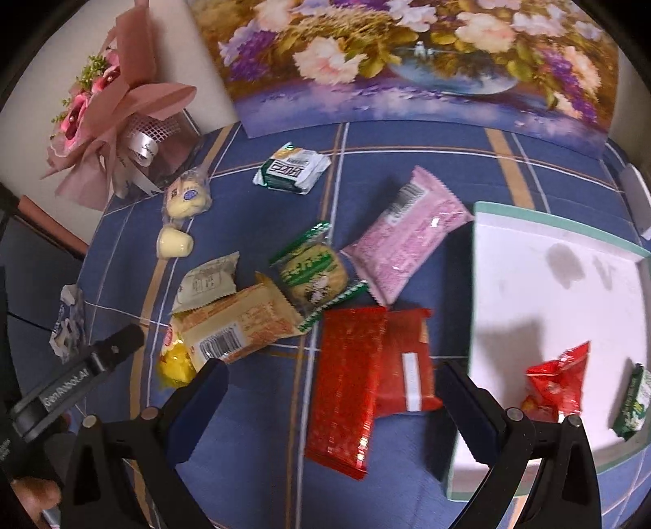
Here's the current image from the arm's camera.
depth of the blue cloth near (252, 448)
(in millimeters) 179
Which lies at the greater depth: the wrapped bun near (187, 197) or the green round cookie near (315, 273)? wrapped bun
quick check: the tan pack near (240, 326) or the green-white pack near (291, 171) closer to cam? tan pack
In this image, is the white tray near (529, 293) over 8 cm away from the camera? Yes.
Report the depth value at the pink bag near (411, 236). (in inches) 6.7
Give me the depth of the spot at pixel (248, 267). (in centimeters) 24.4
